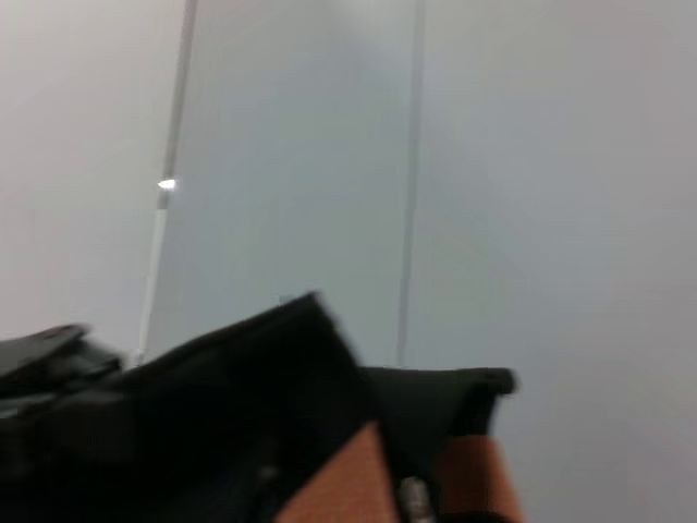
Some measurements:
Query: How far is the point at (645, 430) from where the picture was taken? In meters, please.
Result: ~0.448 m
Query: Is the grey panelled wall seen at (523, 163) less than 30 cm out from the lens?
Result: no
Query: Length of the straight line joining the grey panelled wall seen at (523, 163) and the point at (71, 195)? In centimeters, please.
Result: ~53.8 cm
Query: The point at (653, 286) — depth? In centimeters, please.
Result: ~47.2 cm
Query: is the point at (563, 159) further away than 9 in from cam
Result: yes
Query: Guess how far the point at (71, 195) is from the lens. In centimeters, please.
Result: ~80.0 cm
